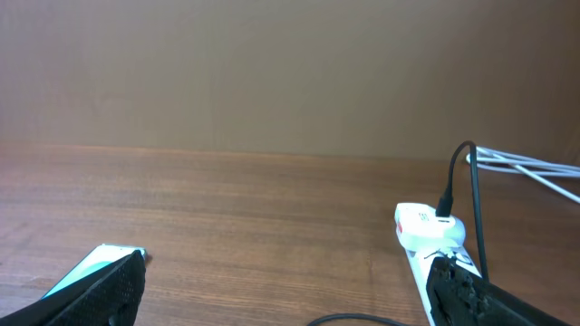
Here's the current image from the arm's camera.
the phone horizontal side vs hand ... left
remaining stroke from the gripper tips to the phone (centimetres) ... 20
